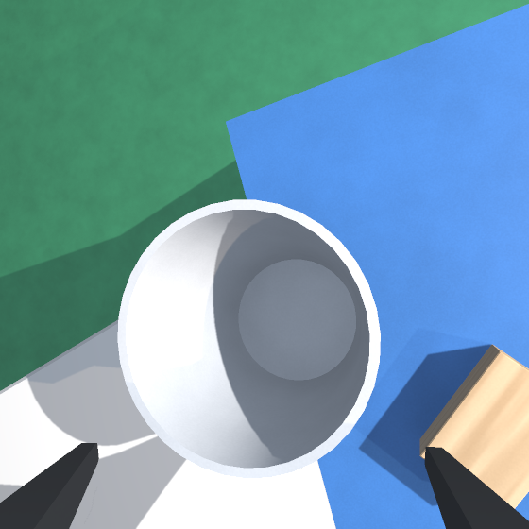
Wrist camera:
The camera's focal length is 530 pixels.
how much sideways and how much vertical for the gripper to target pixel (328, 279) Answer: 1.0 inches right, then 0.7 inches up
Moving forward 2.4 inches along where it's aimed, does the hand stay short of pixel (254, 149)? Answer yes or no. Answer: Yes
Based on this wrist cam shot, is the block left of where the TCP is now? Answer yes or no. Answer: No
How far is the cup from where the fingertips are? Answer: Around 3.9 inches
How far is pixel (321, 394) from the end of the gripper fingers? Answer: Around 2.6 inches
